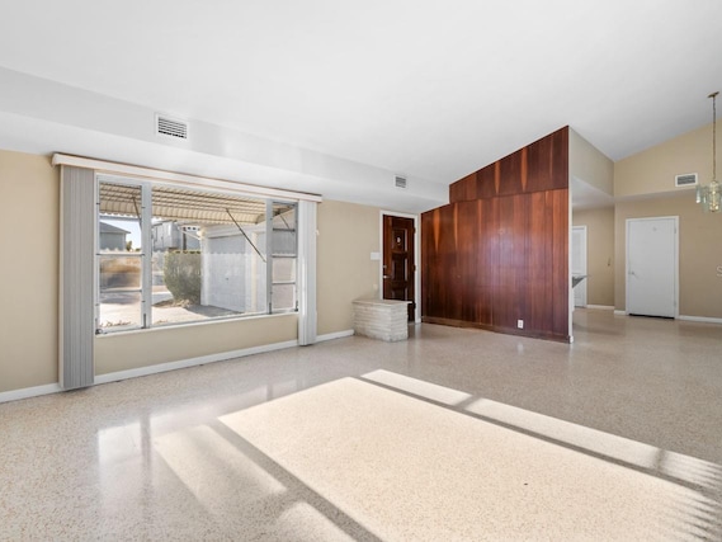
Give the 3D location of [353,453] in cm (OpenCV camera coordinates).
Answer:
(-5, 121, 255)

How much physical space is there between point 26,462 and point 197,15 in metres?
3.16

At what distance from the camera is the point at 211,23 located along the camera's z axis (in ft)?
9.38

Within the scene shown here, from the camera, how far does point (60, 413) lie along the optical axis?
3296 millimetres

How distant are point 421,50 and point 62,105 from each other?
3055 millimetres

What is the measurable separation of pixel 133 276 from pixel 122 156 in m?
1.32

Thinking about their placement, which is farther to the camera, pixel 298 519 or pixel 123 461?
pixel 123 461

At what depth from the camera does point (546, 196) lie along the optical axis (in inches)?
242

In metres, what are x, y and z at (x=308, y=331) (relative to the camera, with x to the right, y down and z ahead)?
(-0.78, 0.93, 5.90)

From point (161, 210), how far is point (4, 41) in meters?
2.18

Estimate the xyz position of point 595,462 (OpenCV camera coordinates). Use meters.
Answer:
(1.47, 1.20, 2.37)

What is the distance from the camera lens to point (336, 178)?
527 cm

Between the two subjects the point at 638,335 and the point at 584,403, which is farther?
the point at 638,335

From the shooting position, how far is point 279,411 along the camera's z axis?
329cm

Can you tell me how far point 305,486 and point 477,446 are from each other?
1.20m

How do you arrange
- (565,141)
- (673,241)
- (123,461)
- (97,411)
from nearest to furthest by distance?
(123,461), (97,411), (565,141), (673,241)

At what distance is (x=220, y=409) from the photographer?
3.35 meters

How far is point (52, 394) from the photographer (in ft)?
12.4

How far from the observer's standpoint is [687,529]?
68.9 inches

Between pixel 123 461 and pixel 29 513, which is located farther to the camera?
pixel 123 461

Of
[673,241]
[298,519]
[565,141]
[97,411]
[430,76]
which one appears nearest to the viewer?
[298,519]

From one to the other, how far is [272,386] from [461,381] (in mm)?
1972

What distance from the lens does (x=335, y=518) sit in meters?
1.90
